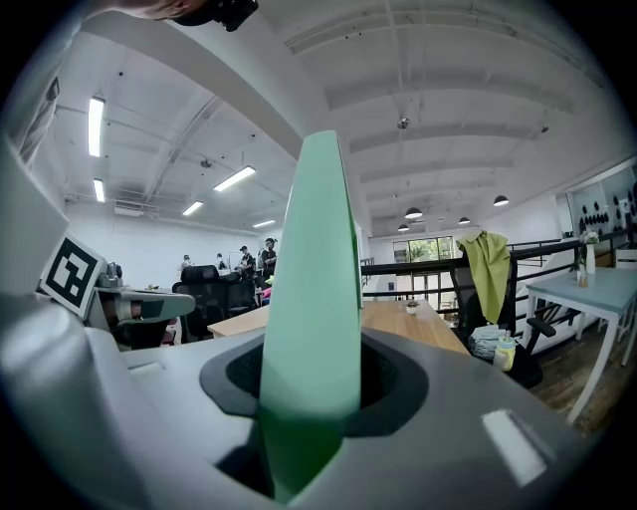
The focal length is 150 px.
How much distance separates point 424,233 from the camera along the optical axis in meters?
5.998

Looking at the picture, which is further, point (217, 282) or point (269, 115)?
point (217, 282)

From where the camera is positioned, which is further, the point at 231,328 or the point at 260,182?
the point at 260,182

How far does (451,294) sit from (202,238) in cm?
1091.8

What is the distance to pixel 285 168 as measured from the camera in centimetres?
379.0

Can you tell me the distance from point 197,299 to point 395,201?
6452 mm

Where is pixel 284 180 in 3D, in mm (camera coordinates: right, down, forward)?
(-1042, -2206, 4396)

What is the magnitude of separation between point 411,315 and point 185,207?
21.938 ft

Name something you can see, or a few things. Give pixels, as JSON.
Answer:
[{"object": "board", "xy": [317, 290]}]

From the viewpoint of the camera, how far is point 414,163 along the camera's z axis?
11.452ft

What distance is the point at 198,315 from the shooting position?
3.402 feet

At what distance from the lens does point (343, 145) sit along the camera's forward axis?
9.914 feet

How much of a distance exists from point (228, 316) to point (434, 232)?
786.6cm

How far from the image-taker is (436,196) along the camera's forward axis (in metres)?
4.924

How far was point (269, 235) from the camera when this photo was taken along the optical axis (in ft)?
22.439

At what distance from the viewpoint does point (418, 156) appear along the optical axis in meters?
3.191

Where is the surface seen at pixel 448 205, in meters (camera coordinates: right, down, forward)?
(5.764, -2.001, 5.220)

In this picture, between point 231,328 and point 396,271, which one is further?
point 396,271
